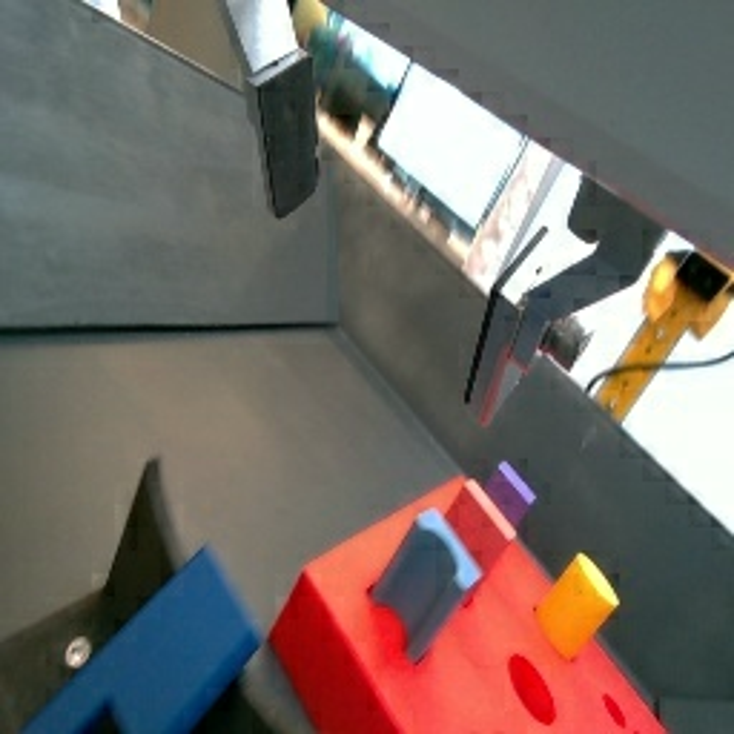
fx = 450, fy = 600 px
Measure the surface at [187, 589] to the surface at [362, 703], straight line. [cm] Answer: 10.6 cm.
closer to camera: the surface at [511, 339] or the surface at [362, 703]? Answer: The surface at [511, 339].
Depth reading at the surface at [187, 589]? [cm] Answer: 18.0 cm.
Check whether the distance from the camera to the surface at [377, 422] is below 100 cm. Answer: Yes.
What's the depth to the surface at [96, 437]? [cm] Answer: 29.3 cm.
